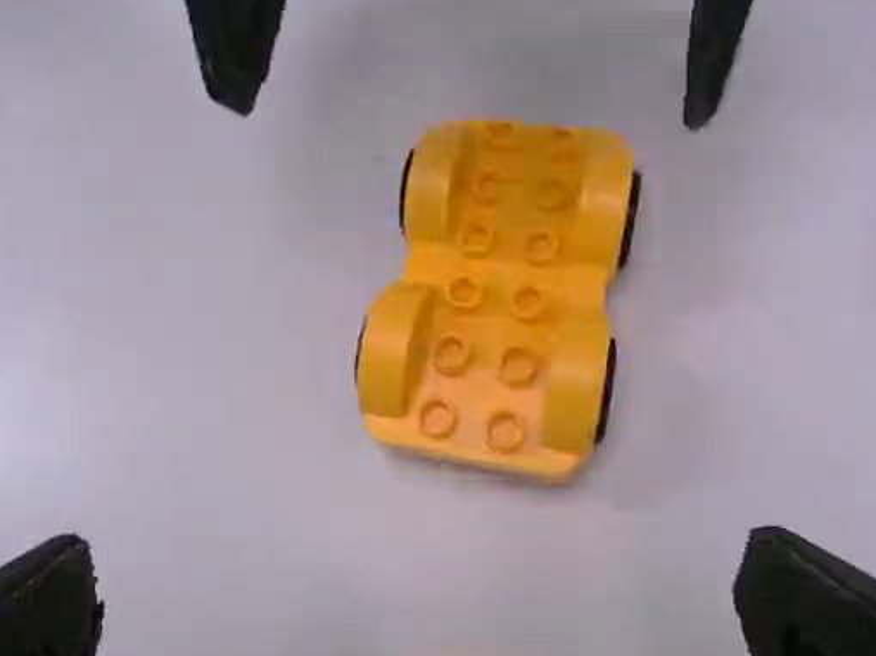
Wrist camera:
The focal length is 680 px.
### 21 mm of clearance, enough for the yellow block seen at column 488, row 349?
No.

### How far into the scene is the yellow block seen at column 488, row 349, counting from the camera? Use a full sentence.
The yellow block seen at column 488, row 349 has a depth from the camera of 159 mm.

